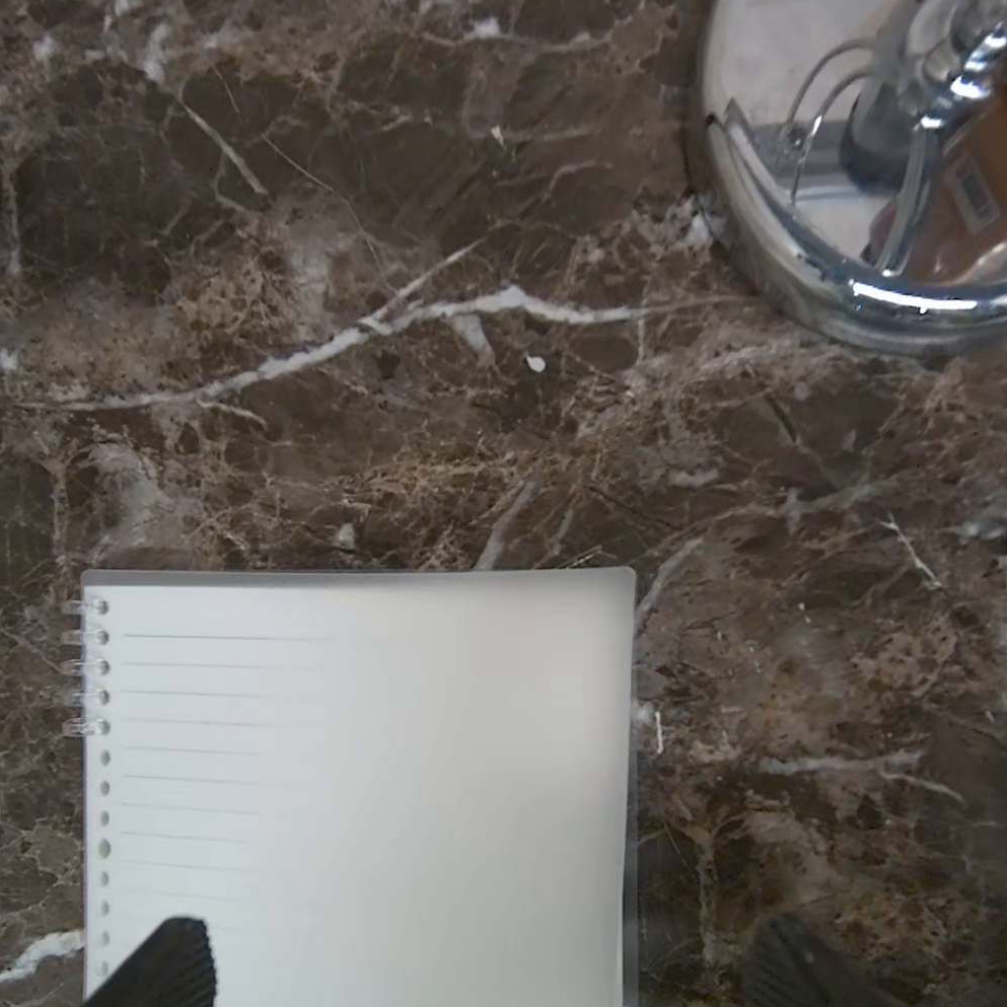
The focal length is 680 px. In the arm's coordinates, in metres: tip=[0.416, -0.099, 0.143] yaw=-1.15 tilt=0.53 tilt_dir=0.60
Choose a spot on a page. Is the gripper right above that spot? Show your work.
Page: pixel (360, 753)
Going straight down, the gripper lands at: (519, 759)
Error right in the image ≈ -0.052 m
Error up in the image ≈ 0.001 m
Image right, in the arm's axes = (cos(yaw), sin(yaw)) = (cos(-1.15), sin(-1.15)) = (0.408, -0.913)
Image up, in the arm's axes = (-sin(yaw), cos(yaw)) = (0.913, 0.408)
Move = error right * image right + error up * image up = -0.052 * (0.408, -0.913) + 0.001 * (0.913, 0.408) = (-0.020, 0.048) m
Goal = tip + move = (0.416, -0.099) + (-0.020, 0.048) = (0.396, -0.051) m
Length of the move = sqrt((-0.020)^2 + 0.048^2) = 0.052 m
Lined up (within 0.02 m)? 0.052 >= 0.02, so no
